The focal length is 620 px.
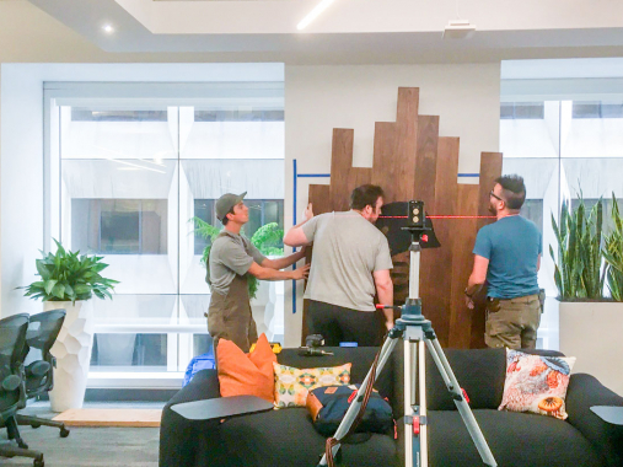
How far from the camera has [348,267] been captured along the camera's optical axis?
12.4 feet

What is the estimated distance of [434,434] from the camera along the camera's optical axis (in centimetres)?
284

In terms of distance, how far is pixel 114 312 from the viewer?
550cm

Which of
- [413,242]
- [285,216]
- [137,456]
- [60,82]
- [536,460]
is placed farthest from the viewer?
[60,82]

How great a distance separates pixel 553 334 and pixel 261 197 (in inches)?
104

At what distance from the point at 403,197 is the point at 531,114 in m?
1.60

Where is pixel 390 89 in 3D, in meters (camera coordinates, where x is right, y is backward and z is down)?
(0.59, -4.59, -1.08)

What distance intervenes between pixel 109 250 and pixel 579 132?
13.7ft

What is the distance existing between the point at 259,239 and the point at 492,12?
7.87ft

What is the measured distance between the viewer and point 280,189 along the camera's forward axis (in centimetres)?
539

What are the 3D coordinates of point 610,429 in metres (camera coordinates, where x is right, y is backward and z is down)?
(1.33, -2.68, 0.87)

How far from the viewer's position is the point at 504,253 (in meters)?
3.78

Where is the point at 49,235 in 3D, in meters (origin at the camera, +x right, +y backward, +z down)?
(-2.28, -5.49, 0.02)

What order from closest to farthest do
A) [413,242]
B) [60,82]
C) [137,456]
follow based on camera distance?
[413,242]
[137,456]
[60,82]

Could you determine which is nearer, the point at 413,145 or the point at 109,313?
the point at 413,145

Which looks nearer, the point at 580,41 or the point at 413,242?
the point at 413,242

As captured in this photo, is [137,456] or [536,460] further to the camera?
[137,456]

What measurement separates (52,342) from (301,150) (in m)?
2.16

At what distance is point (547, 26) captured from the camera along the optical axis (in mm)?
3843

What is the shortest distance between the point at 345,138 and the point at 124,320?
259 centimetres

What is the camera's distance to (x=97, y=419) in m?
4.57

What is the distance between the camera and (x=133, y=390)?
531 cm

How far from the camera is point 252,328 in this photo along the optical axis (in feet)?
14.1
